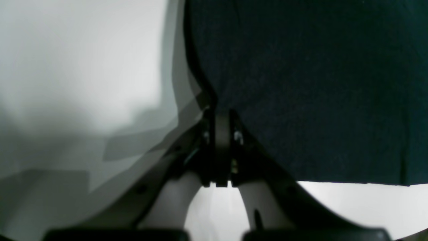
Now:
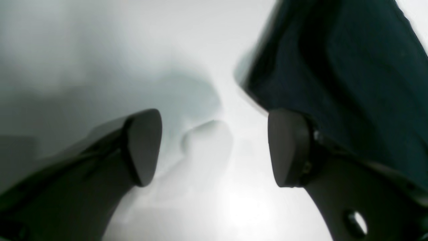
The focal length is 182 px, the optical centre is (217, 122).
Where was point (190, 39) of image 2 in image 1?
out of view
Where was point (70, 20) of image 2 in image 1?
out of view
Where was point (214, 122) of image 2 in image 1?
out of view
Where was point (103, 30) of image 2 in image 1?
out of view
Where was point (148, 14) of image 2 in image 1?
out of view
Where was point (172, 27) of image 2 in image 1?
out of view
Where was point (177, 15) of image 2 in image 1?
out of view
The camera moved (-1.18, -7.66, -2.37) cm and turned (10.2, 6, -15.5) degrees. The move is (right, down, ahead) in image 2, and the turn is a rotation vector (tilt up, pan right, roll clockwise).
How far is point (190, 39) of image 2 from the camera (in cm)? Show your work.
Match in image 1: out of view, so can't triangulate
Depth ≈ 14.7 cm
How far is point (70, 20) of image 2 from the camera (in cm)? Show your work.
Match in image 1: out of view, so can't triangulate
Depth ≈ 11.8 cm
